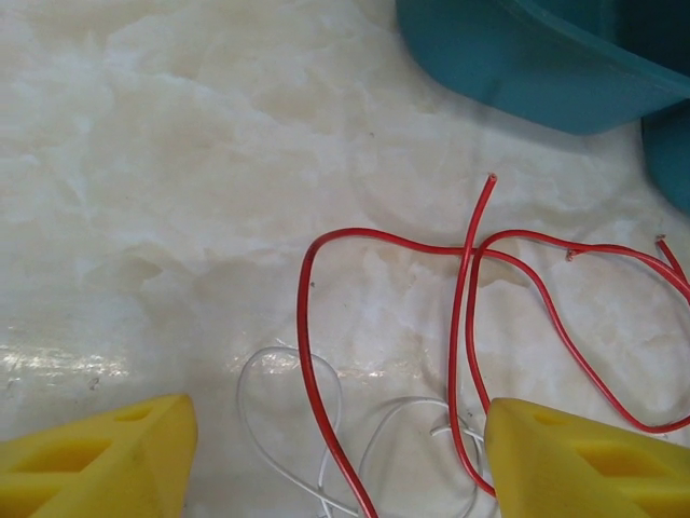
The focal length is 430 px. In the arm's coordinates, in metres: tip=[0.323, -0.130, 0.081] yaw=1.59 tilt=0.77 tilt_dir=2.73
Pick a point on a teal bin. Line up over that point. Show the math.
Teal bin: at (580, 67)
Going straight down, the gripper lands at: (272, 394)
Error right in the picture ≈ 0.100 m
Error up in the picture ≈ 0.122 m
Picture right, in the arm's axes = (cos(yaw), sin(yaw)) = (cos(1.59), sin(1.59)) = (-0.019, 1.000)
Picture up, in the arm's axes = (-sin(yaw), cos(yaw)) = (-1.000, -0.019)
Move = error right × picture right + error up × picture up = 0.100 × (-0.019, 1.000) + 0.122 × (-1.000, -0.019) = (-0.124, 0.098) m
Target = tip + move = (0.323, -0.130) + (-0.124, 0.098) = (0.199, -0.032) m
Distance to move = √((-0.124)² + 0.098²) = 0.158 m
Already lined up (within 0.02 m)? 0.158 ≥ 0.02, so no
